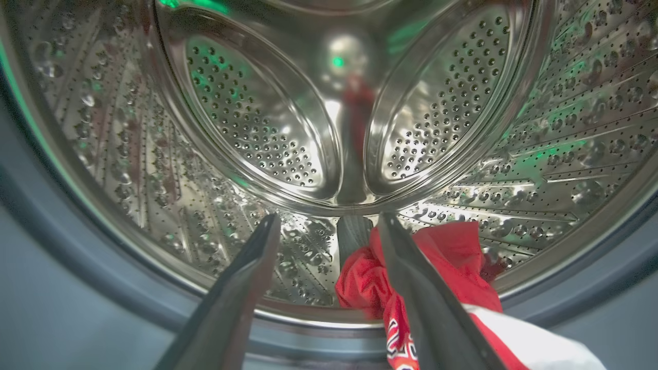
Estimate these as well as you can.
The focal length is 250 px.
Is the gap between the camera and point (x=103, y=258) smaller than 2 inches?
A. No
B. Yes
A.
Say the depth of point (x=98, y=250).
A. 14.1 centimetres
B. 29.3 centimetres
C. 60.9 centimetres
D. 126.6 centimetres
A.
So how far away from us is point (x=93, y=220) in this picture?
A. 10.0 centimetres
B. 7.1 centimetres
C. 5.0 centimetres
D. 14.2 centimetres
D.
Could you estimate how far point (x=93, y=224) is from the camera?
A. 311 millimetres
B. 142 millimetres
B.
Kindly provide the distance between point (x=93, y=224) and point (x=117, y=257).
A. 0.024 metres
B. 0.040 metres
A.
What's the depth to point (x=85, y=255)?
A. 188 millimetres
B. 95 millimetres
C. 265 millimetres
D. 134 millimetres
D.
